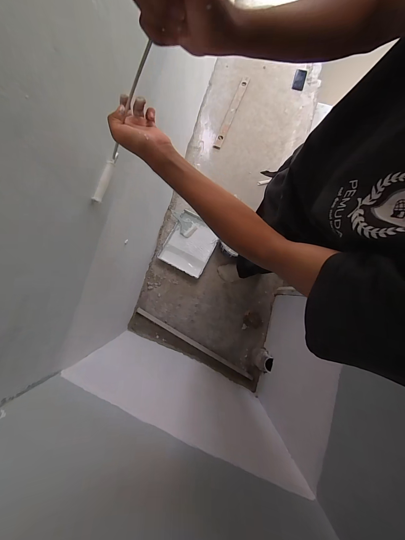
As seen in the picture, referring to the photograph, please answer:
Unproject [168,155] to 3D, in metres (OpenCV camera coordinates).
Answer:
(-0.057, -0.195, 0.378)

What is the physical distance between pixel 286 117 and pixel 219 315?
146.2cm

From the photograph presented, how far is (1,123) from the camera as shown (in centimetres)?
28.7

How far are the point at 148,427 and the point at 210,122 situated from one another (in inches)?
69.87

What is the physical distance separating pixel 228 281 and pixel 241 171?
2.487ft

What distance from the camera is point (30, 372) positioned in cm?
56.9

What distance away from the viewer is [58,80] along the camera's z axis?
354 millimetres

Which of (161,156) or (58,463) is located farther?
(58,463)

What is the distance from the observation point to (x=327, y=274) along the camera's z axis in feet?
0.938

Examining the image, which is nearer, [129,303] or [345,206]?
[345,206]

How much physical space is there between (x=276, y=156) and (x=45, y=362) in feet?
5.524

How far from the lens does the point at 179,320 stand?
1.508m

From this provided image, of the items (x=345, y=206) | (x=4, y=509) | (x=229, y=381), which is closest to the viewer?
(x=345, y=206)

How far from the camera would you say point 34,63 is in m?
0.303

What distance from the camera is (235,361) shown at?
4.814ft

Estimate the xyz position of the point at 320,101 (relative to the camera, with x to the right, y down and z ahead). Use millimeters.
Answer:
(967, -1404, 1881)

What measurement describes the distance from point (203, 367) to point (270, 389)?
375 mm

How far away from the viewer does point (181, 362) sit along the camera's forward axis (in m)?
1.326

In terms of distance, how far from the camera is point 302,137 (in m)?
1.617

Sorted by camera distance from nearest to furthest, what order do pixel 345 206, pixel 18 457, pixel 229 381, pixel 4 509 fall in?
pixel 345 206 → pixel 4 509 → pixel 18 457 → pixel 229 381

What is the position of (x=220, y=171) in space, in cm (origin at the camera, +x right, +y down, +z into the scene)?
(11.8, -68.8, 158.0)

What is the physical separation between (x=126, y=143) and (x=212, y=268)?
3.785 ft

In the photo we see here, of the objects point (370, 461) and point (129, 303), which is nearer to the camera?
point (370, 461)
